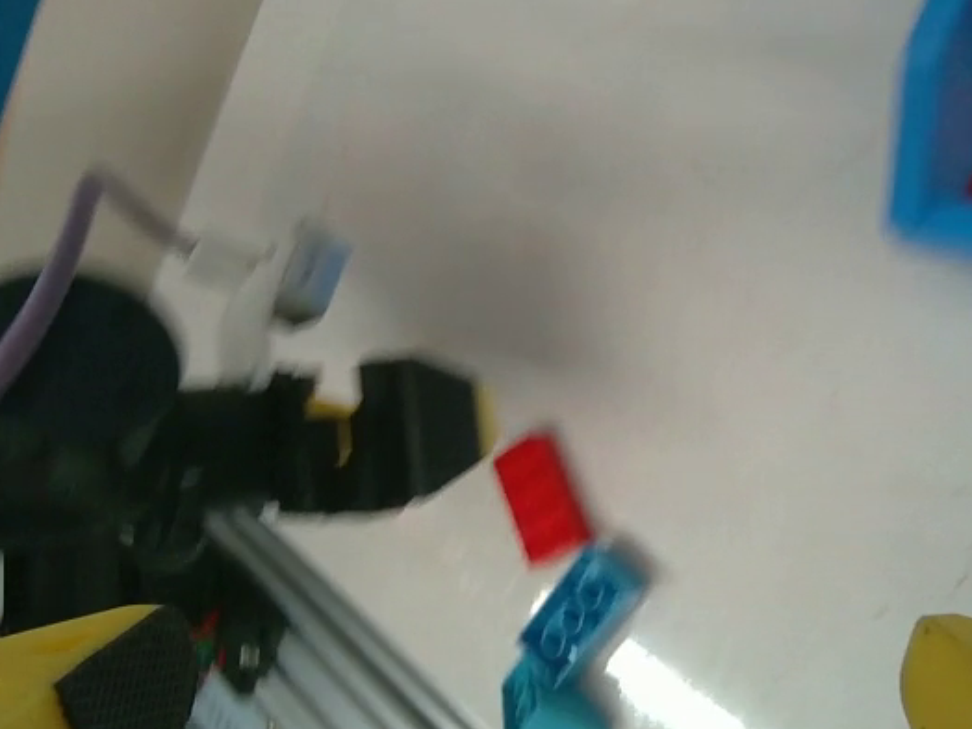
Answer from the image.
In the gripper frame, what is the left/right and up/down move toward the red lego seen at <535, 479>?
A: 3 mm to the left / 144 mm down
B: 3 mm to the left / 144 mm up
A
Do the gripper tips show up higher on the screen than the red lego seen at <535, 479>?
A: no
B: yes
A
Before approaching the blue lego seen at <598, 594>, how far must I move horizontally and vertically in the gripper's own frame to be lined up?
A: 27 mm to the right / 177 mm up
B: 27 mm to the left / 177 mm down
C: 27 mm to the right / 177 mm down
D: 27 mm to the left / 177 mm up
C
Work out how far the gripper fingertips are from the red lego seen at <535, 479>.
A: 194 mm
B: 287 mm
B
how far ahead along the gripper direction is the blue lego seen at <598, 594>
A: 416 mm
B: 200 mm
B
